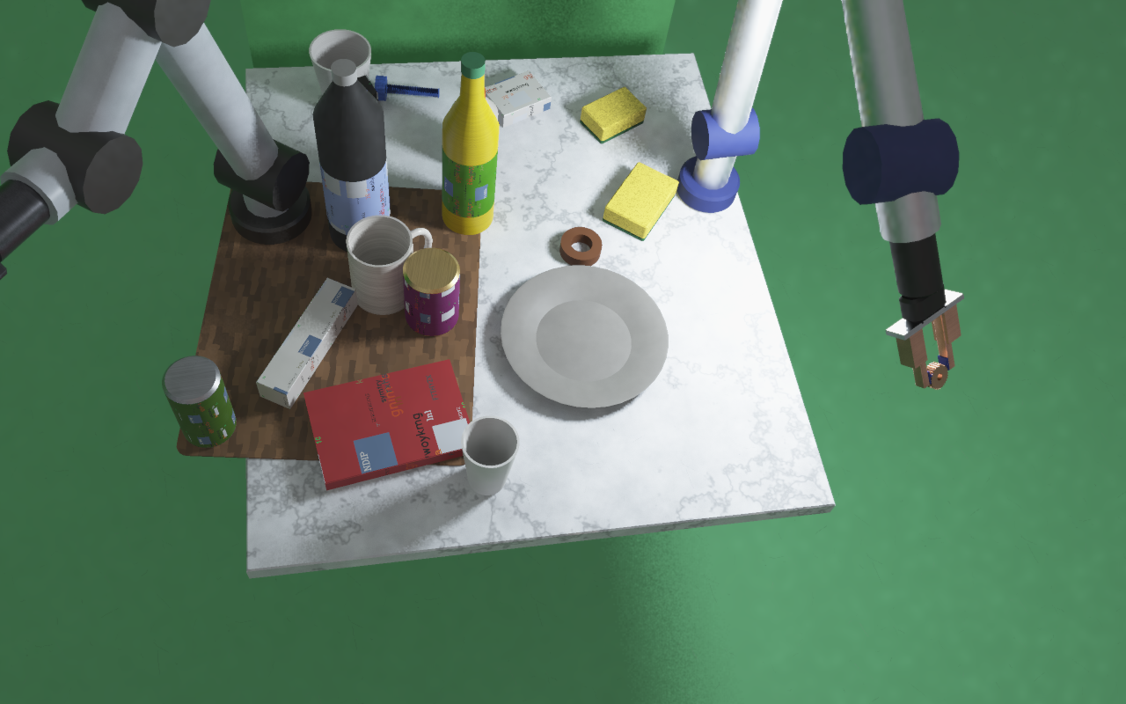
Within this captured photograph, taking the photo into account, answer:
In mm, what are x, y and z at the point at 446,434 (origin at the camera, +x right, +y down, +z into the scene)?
(-149, 105, 1321)

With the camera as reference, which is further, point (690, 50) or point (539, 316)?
point (690, 50)

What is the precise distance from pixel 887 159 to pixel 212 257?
179.0cm

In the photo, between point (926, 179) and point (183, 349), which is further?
point (183, 349)

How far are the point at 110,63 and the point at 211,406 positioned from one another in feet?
1.32

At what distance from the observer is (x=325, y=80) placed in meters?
1.55

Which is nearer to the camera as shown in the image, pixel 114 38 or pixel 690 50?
pixel 114 38

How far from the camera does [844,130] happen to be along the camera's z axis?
2.76m

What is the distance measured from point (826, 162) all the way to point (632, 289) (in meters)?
1.41

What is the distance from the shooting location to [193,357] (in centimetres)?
122.6

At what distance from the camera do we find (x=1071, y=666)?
203.7 centimetres

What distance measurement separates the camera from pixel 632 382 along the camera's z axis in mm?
1399

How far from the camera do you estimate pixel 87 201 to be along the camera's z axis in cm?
104.7

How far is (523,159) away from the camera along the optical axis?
1608 millimetres

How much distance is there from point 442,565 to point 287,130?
0.89 meters

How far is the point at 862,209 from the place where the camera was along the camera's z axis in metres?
2.61

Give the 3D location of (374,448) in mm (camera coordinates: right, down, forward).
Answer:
(-237, 121, 1300)
